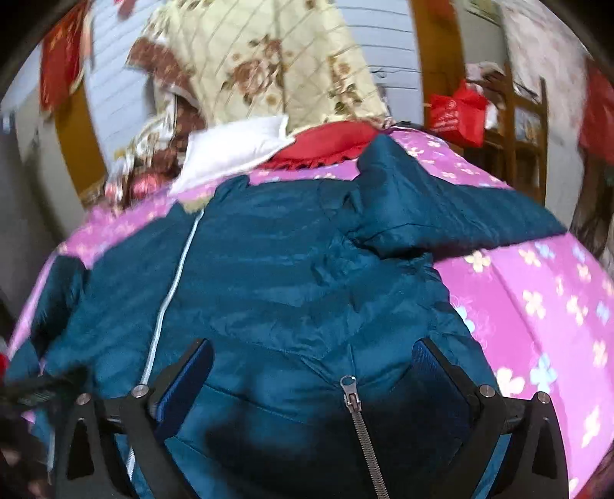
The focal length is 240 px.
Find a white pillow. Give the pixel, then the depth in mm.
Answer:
(234, 150), 636 mm

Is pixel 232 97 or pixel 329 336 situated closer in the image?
pixel 329 336

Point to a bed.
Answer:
[545,307]

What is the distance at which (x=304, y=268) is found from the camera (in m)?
0.237

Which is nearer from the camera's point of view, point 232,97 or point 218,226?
point 218,226

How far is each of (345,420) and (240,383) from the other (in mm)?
75

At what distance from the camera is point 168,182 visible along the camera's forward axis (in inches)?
29.20

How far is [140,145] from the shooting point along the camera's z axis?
27.64 inches

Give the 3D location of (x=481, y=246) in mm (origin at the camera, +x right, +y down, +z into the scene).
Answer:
(221, -33, 244)

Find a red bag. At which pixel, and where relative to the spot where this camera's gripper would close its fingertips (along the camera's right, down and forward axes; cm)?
(457, 115), offset (66.4, -73.9, 60.5)

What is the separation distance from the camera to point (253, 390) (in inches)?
5.65

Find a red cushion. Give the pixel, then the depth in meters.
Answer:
(330, 146), 0.591 meters

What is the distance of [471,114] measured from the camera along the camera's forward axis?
69.0 centimetres

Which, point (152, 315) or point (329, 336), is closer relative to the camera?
point (329, 336)

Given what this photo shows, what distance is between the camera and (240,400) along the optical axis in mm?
138

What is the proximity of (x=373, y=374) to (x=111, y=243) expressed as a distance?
0.650 meters

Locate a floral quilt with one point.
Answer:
(269, 65)

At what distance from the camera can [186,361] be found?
0.275 feet

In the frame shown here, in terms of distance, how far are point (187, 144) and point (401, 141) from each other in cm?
80.5

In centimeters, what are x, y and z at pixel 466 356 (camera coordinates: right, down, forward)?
(11.2, 6.0, 13.4)

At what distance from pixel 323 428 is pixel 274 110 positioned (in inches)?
40.69

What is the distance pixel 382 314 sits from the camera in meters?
0.176
